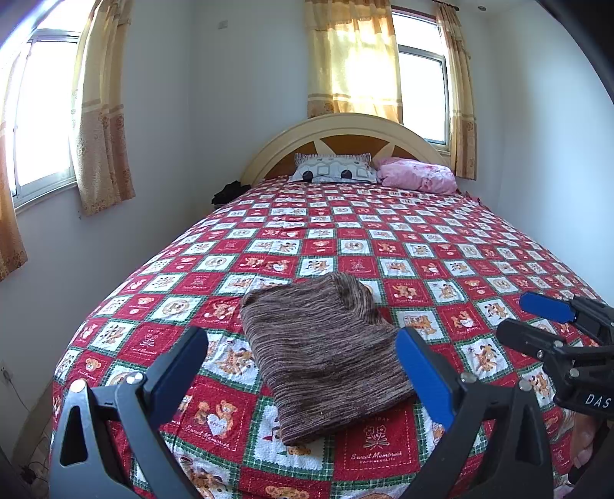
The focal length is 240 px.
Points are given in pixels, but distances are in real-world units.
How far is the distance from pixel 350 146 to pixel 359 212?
3.565 feet

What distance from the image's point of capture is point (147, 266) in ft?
1.928

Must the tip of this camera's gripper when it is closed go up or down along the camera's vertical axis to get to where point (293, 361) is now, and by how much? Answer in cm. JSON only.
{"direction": "down", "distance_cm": 7.7}

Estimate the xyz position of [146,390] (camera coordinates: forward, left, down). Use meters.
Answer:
(0.060, 0.054, 0.045)

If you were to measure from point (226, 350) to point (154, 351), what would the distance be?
0.393ft

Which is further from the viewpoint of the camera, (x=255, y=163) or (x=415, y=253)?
(x=255, y=163)

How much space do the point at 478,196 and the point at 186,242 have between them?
2.396 metres

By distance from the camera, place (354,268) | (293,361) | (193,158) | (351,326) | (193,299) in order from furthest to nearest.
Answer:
(193,158), (354,268), (193,299), (351,326), (293,361)

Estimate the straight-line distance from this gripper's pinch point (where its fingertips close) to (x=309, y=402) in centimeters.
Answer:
13.3

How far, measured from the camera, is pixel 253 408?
0.757 feet

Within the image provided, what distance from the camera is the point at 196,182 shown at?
1.984 meters

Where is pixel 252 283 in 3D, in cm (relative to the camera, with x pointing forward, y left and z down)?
(48.0, 9.7, 4.5)

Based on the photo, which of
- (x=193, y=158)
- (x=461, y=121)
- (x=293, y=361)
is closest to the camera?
(x=293, y=361)

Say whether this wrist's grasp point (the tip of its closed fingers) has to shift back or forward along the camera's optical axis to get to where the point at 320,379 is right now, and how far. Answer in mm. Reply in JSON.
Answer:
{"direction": "forward", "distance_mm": 110}

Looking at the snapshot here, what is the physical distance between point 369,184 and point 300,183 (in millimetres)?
471

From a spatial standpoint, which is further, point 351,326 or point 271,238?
point 271,238

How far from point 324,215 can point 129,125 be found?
4.543 ft

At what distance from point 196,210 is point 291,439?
217.2cm

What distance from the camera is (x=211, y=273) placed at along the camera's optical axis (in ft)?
1.680

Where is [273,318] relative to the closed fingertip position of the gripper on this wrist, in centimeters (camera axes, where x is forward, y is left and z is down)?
(19.4, 3.6, 4.5)

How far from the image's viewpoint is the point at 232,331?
1.143 ft

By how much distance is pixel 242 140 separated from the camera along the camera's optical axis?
1.804 meters

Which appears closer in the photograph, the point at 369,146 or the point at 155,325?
the point at 155,325

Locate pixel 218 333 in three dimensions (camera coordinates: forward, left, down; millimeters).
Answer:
(343, 127, 113)

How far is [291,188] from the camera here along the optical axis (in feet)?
4.540

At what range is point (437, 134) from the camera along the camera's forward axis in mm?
1633

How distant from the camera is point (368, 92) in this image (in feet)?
4.901
